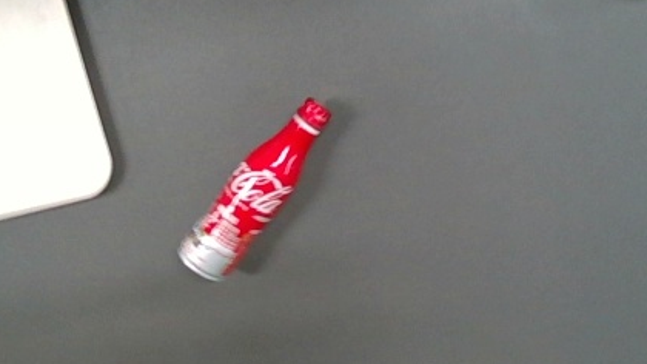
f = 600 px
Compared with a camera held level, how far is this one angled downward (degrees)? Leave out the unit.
78
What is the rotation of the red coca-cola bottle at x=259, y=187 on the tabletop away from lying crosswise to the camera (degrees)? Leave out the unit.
53
